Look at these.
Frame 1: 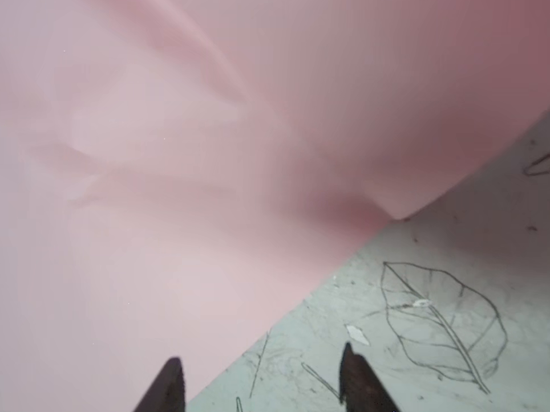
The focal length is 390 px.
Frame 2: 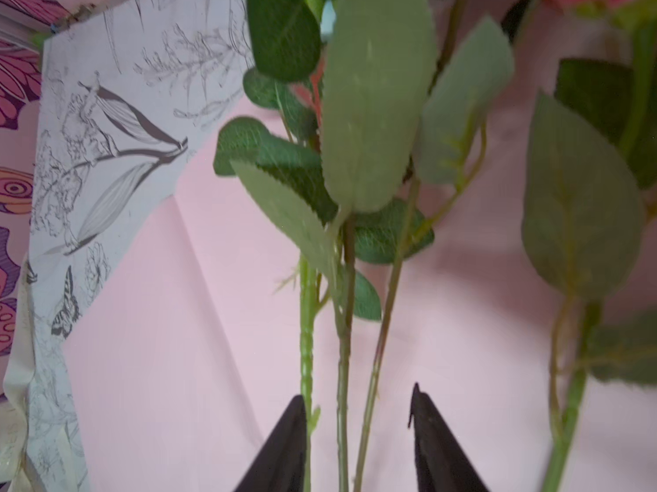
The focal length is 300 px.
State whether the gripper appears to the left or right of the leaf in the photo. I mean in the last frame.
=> left
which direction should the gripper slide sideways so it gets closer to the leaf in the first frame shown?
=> right
